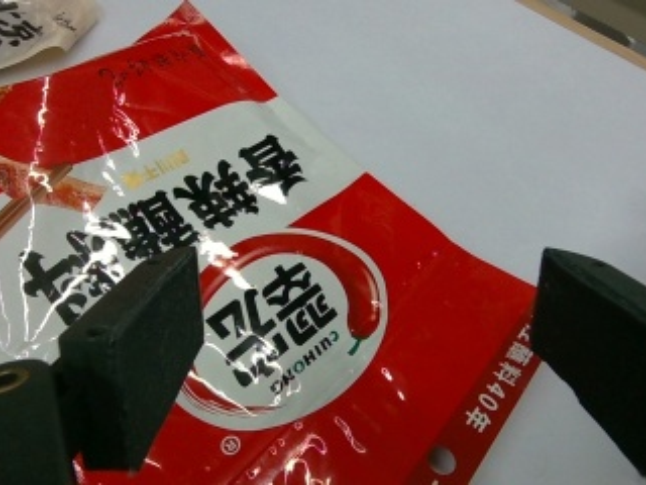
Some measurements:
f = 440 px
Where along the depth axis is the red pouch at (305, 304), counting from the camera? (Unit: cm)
around 15.3 centimetres

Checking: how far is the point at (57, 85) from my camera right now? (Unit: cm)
around 15.6 centimetres

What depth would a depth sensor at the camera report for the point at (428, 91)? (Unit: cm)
around 25.4 centimetres

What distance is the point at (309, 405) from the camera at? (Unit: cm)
around 13.2 centimetres

